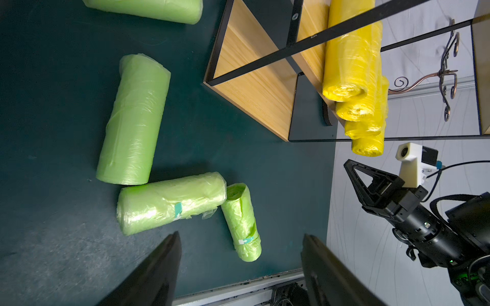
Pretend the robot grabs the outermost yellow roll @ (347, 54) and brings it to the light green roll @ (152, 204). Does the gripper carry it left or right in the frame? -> left
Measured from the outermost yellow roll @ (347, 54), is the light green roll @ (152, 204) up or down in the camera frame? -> down
